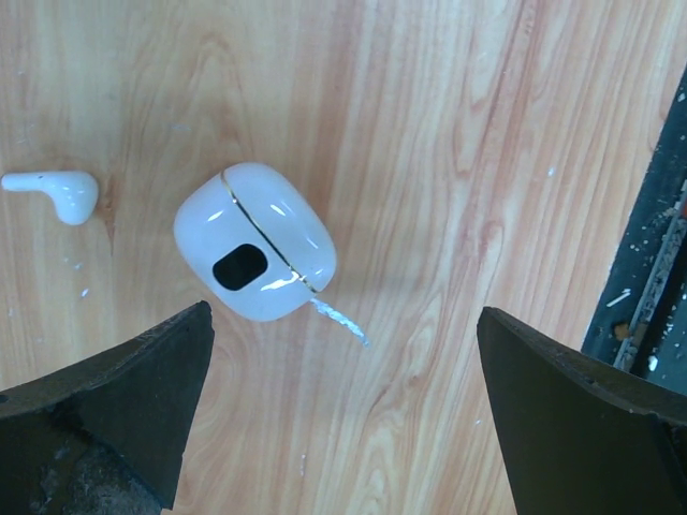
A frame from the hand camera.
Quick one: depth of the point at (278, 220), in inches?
~5.9 in

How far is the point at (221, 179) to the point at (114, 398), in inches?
~3.3 in

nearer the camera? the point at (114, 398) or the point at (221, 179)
the point at (114, 398)

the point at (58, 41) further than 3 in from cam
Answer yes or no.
yes

